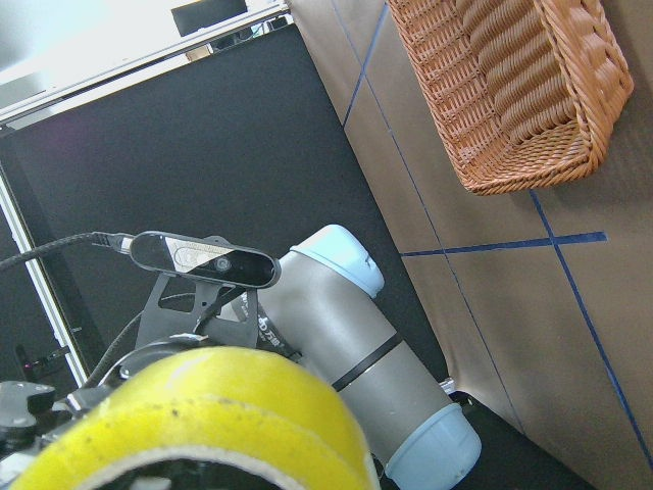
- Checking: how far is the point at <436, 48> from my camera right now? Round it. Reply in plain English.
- The depth is 0.5 meters.
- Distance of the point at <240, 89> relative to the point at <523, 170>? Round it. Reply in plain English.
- Somewhere around 1.1 meters.
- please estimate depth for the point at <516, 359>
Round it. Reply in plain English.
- Its depth is about 0.8 meters.
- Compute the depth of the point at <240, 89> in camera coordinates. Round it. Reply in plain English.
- It's 1.3 meters away.
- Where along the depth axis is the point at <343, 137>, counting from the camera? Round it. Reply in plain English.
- Roughly 1.3 meters from the viewpoint.
